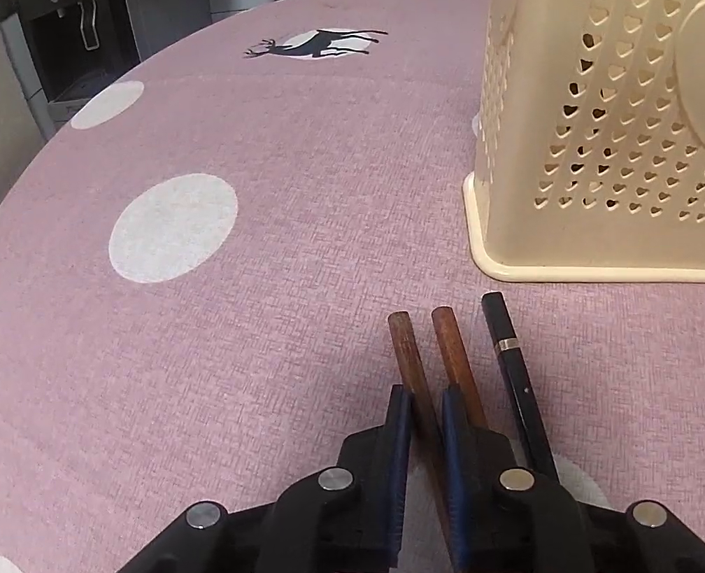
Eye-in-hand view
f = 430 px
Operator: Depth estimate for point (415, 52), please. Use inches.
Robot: I'd say 11.0in.
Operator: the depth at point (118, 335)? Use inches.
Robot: Point (118, 335) sits about 6.1in away.
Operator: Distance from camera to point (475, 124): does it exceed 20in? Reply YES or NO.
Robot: NO
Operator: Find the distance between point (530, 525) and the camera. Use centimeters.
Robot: 5.9cm from the camera.
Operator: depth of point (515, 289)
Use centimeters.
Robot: Estimated at 15.1cm.
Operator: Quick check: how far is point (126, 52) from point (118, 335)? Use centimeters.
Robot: I get 70.8cm.
